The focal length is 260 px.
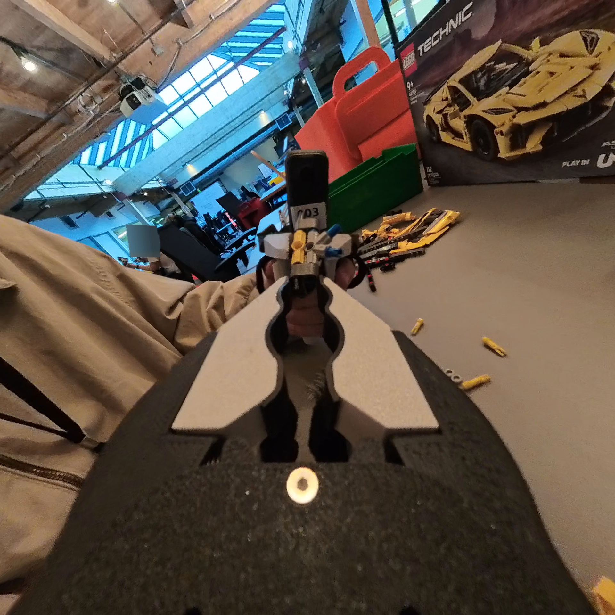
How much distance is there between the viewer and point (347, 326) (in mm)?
97

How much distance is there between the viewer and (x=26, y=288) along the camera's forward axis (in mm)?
282

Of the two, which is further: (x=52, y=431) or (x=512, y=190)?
(x=512, y=190)

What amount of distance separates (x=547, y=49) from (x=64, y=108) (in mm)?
5617

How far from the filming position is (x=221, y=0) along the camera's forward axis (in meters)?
3.63

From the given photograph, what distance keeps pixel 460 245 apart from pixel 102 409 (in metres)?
0.50

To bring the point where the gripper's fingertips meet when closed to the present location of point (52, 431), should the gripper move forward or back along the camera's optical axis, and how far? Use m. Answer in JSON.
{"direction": "forward", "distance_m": 0.101}

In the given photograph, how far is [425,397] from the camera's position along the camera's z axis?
7.1 centimetres

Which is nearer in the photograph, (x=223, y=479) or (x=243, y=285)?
(x=223, y=479)

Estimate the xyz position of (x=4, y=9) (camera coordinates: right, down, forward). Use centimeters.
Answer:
(-296.0, -291.3, 251.9)

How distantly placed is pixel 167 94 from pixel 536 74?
664.5 centimetres

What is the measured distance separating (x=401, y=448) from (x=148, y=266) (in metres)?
4.12

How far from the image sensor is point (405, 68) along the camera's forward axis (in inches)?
19.19

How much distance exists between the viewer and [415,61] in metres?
0.46

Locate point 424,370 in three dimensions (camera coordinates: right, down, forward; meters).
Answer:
(0.036, 0.019, 0.079)

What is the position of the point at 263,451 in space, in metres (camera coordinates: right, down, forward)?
(-0.043, 0.141, 0.252)

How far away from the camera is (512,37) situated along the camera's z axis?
31.7cm

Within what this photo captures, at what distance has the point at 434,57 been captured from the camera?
422mm

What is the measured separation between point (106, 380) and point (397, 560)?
363 millimetres

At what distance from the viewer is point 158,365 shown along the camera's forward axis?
0.36 metres

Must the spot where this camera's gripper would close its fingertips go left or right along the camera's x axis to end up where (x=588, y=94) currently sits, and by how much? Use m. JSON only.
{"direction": "right", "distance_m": 0.310}

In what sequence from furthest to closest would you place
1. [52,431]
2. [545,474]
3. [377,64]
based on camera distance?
[377,64]
[52,431]
[545,474]

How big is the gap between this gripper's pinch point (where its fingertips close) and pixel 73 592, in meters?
0.13

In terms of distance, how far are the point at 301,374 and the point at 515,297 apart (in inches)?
9.39

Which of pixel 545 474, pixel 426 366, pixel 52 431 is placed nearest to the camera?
pixel 426 366

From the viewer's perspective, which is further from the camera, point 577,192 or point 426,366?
point 577,192

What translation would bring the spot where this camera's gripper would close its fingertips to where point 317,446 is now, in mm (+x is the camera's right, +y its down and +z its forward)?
(10, 140, 79)
